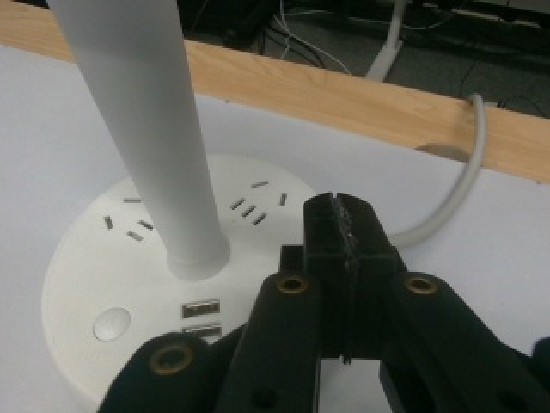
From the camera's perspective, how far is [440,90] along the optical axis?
4.537 feet

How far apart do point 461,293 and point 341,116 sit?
0.540ft

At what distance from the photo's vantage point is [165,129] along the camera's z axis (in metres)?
0.09

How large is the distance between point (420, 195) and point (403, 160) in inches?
1.09

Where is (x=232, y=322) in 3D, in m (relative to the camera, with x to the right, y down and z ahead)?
(-0.014, 0.040, 0.129)

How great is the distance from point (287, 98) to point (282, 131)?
0.231 ft

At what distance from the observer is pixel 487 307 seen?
16.1 centimetres

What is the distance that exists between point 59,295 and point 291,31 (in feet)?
5.79

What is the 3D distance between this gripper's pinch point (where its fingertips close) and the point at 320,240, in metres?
0.03

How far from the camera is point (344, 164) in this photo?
0.723 ft

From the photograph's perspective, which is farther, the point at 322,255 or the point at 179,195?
the point at 179,195

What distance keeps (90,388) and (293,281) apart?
8.6cm

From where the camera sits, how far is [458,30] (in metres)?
1.67

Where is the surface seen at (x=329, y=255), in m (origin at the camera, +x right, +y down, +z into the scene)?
(0.011, 0.010, 0.077)

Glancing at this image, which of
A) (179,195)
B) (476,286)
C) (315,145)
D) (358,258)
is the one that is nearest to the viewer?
(358,258)

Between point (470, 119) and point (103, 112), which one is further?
point (470, 119)

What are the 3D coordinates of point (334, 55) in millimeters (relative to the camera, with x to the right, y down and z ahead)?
(252, -634, 1559)

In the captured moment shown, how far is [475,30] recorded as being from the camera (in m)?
1.67

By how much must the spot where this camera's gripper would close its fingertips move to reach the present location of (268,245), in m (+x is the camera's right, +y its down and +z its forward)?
(-0.018, 0.009, 0.037)

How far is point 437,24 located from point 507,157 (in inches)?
68.55

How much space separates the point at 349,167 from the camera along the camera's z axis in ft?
0.72

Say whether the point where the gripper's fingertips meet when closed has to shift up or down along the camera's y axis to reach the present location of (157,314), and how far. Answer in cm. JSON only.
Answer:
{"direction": "down", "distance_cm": 3.1}

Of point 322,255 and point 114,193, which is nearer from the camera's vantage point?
point 322,255

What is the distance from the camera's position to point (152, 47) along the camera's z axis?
77 millimetres

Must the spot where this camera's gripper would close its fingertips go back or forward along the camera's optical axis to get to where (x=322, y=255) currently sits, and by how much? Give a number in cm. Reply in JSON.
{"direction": "back", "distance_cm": 3.5}

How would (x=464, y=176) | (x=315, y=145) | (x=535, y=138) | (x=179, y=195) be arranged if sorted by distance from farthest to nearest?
(x=535, y=138) > (x=315, y=145) > (x=464, y=176) > (x=179, y=195)

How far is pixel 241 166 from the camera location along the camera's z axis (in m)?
0.18
